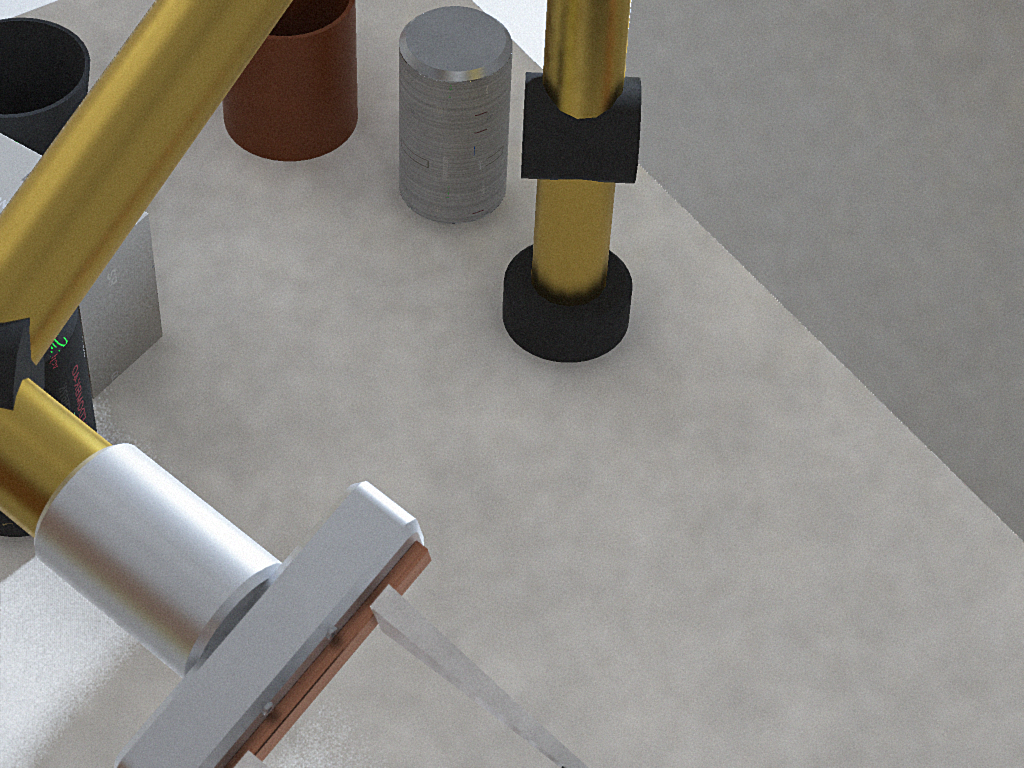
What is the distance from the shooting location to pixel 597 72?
3.917 ft

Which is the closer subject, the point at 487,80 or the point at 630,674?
the point at 630,674

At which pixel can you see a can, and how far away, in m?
(454, 113), 1.329 m

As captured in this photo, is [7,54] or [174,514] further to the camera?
[7,54]

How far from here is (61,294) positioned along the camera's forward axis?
2.827 ft

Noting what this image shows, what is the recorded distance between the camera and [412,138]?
135.8cm

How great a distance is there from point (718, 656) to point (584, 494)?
0.126 metres

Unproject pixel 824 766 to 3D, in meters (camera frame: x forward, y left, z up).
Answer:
(1.156, -0.157, -0.192)

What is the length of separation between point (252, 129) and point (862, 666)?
510mm

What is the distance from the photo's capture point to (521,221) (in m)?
1.406

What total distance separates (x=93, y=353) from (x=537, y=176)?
0.875 feet

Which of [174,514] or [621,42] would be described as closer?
[174,514]

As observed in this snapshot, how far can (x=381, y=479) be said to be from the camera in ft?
4.161

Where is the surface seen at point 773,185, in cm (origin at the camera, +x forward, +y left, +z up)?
(183.5, -20.9, 15.8)

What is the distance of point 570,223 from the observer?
1.263 meters

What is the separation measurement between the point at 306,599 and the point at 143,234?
0.506 m

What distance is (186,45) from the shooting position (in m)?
0.888

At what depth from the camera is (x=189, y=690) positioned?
2.596ft
